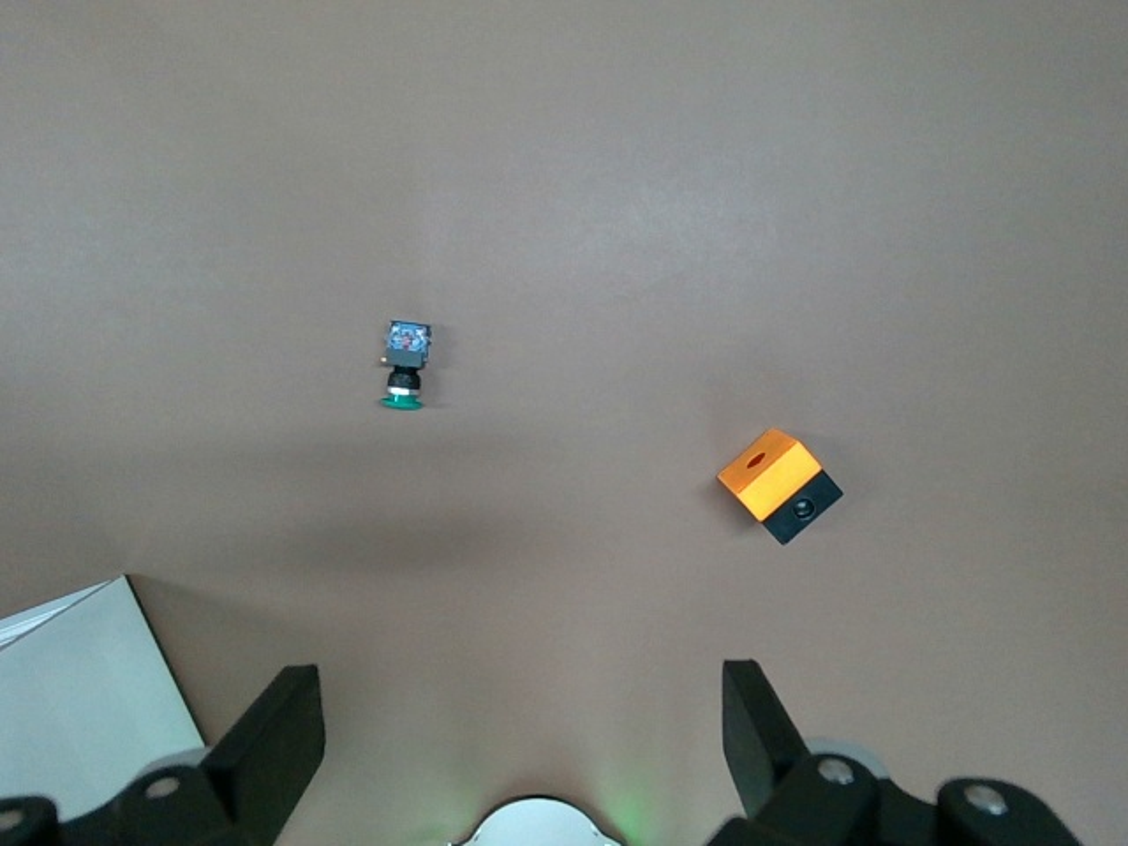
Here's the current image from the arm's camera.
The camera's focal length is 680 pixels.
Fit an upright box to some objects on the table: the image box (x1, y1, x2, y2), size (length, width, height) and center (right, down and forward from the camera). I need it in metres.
- orange and black block: [717, 428, 842, 545], [0.075, 0.072, 0.076], [0.192, 0.052, 0.628] m

